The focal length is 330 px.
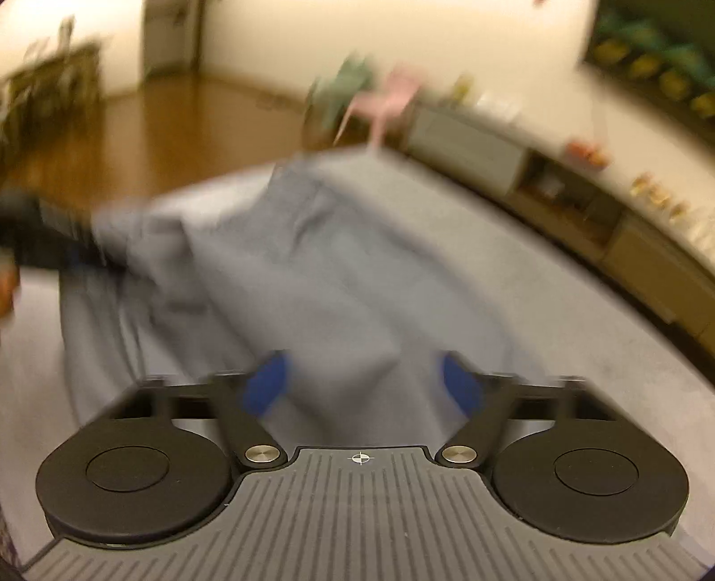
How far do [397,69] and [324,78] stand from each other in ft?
2.690

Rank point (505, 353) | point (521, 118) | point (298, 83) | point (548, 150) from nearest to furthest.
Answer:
point (505, 353), point (548, 150), point (521, 118), point (298, 83)

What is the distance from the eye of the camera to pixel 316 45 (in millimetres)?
2212

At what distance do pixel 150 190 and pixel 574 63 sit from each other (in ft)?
6.955

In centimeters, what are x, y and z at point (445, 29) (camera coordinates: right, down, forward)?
(46.7, -149.9, 148.2)

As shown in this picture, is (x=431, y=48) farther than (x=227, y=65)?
No

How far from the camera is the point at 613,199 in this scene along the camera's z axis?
46.99 inches

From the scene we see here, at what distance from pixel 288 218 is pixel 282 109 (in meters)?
2.572

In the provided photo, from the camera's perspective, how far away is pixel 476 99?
1585 mm

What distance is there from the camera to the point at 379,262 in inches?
13.14

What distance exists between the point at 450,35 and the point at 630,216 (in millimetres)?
1395

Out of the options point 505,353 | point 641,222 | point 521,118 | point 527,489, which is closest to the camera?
point 527,489

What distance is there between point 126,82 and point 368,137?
3.557 metres

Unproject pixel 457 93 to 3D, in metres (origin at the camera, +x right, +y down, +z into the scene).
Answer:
(0.519, -1.095, 1.613)

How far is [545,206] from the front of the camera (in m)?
1.266

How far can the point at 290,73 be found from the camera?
2565mm

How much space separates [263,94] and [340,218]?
327.8cm

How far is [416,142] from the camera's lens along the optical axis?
5.294 feet

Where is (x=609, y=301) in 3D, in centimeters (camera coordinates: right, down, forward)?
(34.2, 2.0, 37.9)

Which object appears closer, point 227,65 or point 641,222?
point 641,222

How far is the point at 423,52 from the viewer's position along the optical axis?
5.449 ft

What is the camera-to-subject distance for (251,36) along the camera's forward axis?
2757 mm

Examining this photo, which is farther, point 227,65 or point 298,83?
point 227,65
